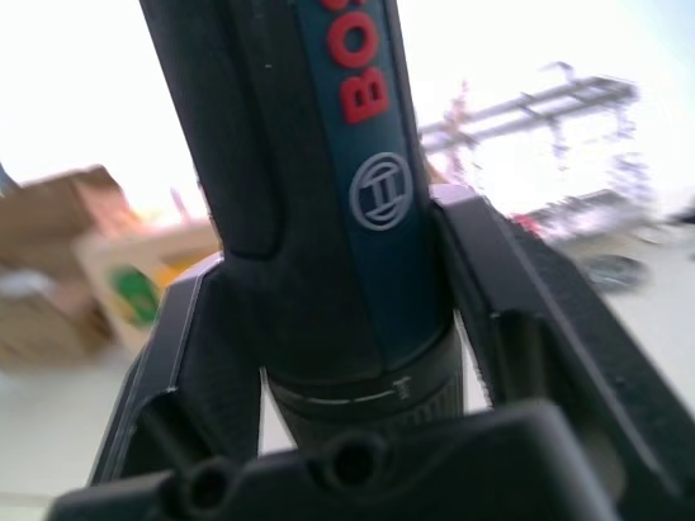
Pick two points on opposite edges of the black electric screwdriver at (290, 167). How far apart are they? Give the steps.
Actual span ≈ 3.1 cm
Edges: (202, 184), (416, 143)
Span in pixels = √((416 - 202)² + (184 - 143)²) = 218 px
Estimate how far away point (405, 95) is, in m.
0.069
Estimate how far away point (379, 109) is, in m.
0.065
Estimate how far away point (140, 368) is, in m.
0.068
